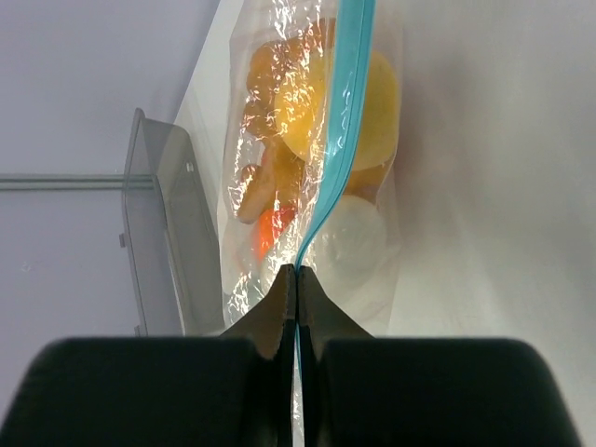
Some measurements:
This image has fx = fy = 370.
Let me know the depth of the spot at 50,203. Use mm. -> It's 817 mm away.
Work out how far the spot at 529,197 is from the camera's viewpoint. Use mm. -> About 198 mm from the camera.
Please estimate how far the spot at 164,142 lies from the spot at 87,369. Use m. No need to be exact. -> 0.65 m
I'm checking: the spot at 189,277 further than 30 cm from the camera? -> yep
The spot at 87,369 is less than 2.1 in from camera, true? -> yep
